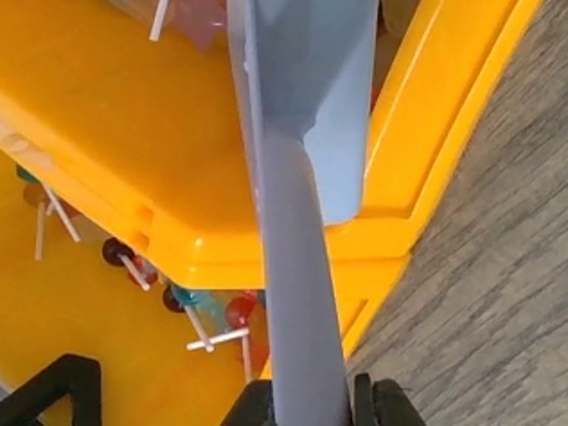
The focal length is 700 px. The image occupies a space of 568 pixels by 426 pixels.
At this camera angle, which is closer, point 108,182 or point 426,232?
point 108,182

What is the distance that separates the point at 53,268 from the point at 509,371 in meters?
0.189

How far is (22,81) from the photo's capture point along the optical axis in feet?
0.643

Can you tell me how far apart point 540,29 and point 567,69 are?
0.013 meters

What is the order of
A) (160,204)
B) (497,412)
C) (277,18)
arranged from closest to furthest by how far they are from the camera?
(277,18), (160,204), (497,412)

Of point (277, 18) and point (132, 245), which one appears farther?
point (132, 245)

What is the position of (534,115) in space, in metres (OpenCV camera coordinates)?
(0.070, -0.027, 0.193)

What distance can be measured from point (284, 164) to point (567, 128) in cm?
11.2

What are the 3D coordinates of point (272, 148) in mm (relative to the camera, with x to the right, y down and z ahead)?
(-2, -11, 114)

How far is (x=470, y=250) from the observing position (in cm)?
22.4

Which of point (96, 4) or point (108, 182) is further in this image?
point (96, 4)

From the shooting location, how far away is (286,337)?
0.089 metres

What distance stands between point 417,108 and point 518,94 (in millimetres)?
48

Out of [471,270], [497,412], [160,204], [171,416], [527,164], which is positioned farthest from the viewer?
[171,416]

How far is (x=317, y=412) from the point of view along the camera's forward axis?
0.083m

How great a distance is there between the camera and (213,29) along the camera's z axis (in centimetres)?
22.6

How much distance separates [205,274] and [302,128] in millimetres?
67

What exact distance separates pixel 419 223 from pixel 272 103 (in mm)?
82

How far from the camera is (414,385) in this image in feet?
0.866

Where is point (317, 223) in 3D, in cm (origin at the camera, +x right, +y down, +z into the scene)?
(0.5, 0.1, 10.3)

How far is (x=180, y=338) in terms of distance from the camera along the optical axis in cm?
29.7

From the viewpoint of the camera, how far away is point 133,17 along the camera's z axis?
0.236 meters

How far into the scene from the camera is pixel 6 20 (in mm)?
216
